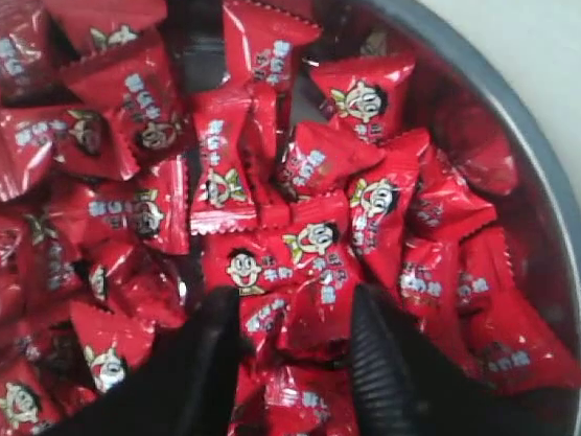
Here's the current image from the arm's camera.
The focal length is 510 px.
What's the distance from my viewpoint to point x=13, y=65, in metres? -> 0.136 metres.
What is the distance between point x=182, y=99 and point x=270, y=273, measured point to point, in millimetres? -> 55 millimetres.
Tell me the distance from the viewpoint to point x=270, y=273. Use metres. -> 0.145 metres.
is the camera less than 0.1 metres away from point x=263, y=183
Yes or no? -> No.
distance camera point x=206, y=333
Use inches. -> 3.7 inches.
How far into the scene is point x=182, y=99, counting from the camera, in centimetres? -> 14.7 centimetres.
